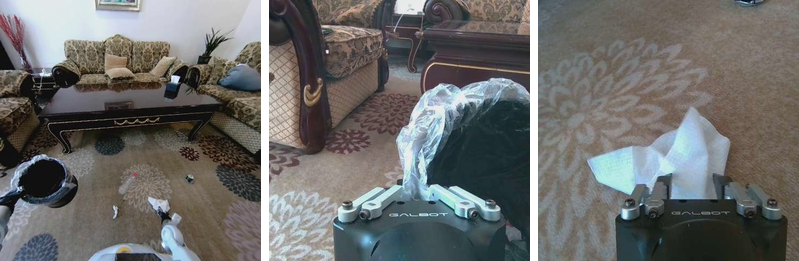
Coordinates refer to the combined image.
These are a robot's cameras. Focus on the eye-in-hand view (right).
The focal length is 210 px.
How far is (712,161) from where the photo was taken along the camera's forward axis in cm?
23.3

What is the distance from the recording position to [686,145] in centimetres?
23.1

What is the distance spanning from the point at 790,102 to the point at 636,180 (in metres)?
0.210

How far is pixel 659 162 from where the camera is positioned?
244 mm

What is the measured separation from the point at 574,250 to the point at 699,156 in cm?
17.0

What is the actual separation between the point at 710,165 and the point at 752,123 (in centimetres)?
8.0

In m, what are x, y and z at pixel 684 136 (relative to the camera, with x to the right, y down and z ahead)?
(0.018, 0.006, 0.235)

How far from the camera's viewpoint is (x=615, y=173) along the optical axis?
25.4 centimetres

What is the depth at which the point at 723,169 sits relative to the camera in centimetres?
22.9

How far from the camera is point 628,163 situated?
24.8 cm

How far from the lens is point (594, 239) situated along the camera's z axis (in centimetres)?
23.6

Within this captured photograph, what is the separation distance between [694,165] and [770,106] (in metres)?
0.130

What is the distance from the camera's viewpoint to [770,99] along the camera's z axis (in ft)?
0.880

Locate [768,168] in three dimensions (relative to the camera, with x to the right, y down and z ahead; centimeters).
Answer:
(10.9, 4.1, 22.3)

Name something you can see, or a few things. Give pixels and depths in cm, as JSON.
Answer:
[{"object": "crumpled white paper", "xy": [674, 154], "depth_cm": 23.3}]
